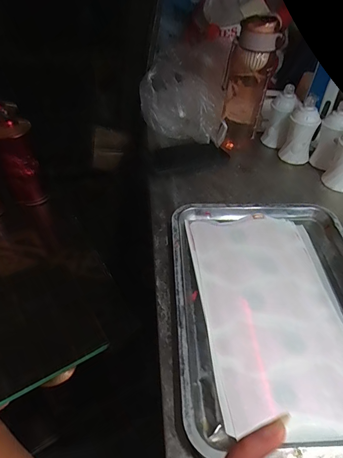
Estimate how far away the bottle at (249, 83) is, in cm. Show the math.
Edges: (267, 15), (224, 151)
Physical size ≈ 26.4 cm
Size in the image = sqrt((267 - 224)^2 + (151 - 15)^2) = 143 px
Focal length ≈ 340 px
Depth = focal length * physical size / size in the image = 340 * 26.4 / 143 = 62.8 cm
